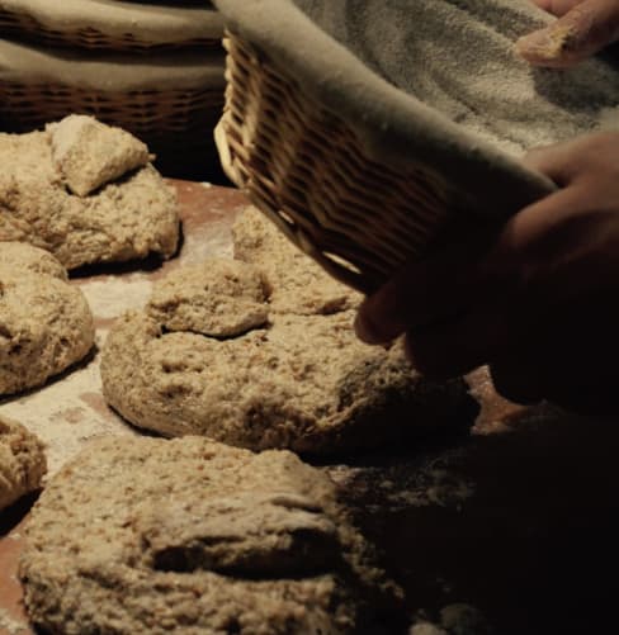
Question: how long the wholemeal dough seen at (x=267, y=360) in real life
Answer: about 23.0 cm

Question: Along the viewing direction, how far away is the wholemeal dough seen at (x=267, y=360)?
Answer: about 101.2 cm

